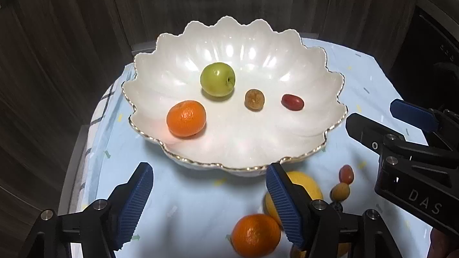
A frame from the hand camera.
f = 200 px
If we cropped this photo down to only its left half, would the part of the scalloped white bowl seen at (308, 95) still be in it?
No.
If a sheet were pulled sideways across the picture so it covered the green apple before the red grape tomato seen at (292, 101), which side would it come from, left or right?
Left.
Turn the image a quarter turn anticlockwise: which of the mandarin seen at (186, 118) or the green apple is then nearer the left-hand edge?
The green apple.
